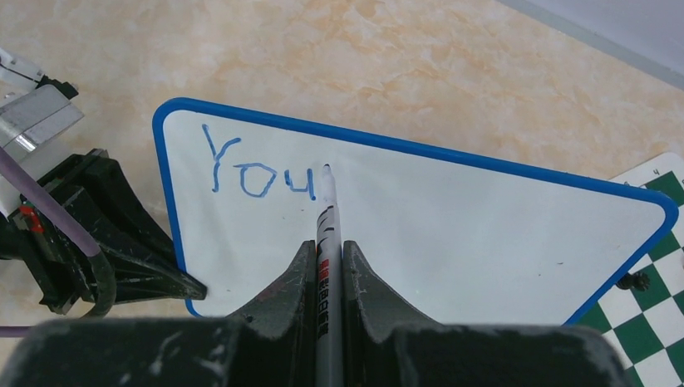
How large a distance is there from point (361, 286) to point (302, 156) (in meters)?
0.118

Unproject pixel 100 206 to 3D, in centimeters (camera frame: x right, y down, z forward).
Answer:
(-17.0, 0.9, 25.0)

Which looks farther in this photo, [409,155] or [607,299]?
[607,299]

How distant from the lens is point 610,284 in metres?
0.229

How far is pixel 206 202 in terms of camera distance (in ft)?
0.748

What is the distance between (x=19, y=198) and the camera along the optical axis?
0.209 metres

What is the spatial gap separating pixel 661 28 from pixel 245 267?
0.526m

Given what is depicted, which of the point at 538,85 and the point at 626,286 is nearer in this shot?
the point at 626,286

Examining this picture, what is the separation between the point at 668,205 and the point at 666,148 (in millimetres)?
272

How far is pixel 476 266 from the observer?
23.3 centimetres

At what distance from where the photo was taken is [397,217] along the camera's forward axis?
21.7 cm

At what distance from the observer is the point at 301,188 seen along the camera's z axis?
21.2 centimetres

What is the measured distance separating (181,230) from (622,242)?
27.9cm

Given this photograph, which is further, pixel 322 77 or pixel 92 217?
pixel 322 77

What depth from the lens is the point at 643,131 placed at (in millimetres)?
394

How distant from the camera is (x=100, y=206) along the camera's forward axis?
250mm

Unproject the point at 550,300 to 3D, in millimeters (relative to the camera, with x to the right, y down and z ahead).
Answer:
(143, 73, 243)

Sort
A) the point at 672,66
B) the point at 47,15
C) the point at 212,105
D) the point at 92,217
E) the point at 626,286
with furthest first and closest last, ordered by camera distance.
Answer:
1. the point at 672,66
2. the point at 47,15
3. the point at 626,286
4. the point at 92,217
5. the point at 212,105

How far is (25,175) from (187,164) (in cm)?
7.3

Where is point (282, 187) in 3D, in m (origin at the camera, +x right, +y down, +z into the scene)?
(-0.035, -0.004, 0.213)

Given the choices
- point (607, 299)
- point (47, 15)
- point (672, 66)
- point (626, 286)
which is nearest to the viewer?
point (626, 286)

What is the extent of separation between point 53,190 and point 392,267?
0.721ft

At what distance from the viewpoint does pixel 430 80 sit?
393 mm
